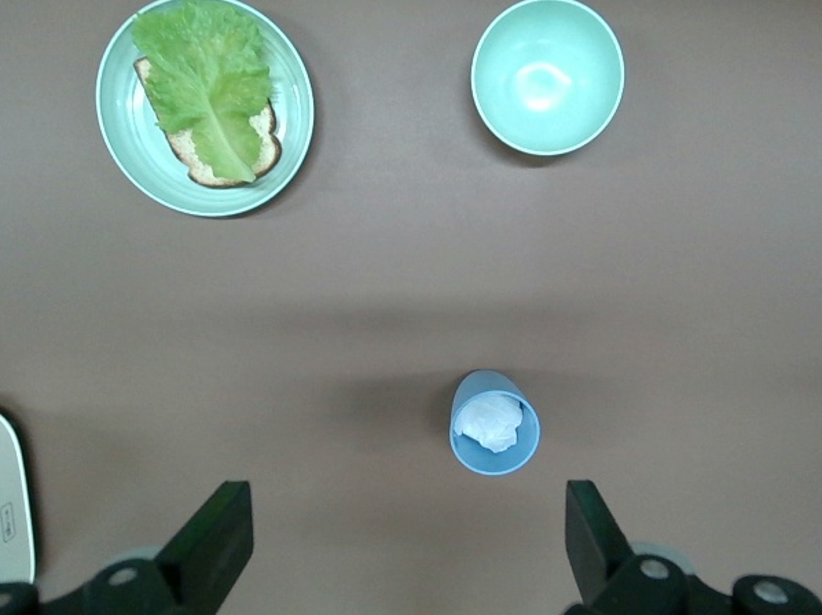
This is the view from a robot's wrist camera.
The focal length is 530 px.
Compared with the fingertips, the blue cup at (484, 382) sits off to the side by 48 mm to the right.
Along where the gripper points, the separation between its tips and the blue cup at (484, 382) is 345 mm.
